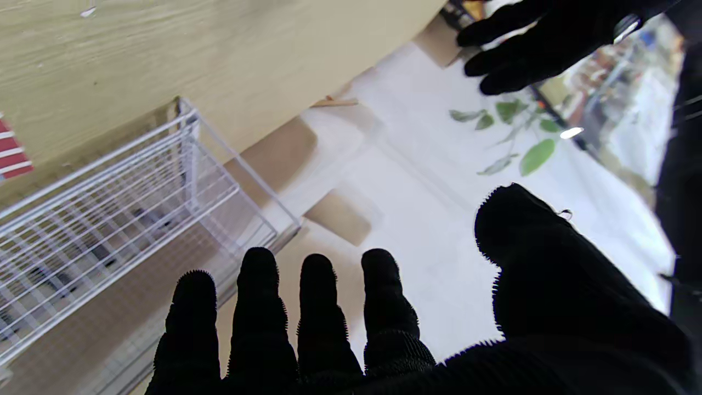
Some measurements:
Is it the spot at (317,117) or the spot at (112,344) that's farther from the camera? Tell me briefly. The spot at (317,117) is the farther one.
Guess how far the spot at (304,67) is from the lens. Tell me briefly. About 44.8 centimeters.
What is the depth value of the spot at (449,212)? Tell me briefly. About 68.8 centimeters from the camera.
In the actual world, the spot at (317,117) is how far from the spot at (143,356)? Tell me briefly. The distance is about 51.4 centimeters.
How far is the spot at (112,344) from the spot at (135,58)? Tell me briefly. roughly 40.1 centimeters
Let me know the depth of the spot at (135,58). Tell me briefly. Maybe 21.1 centimeters.
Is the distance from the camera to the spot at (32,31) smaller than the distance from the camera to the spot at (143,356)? Yep.
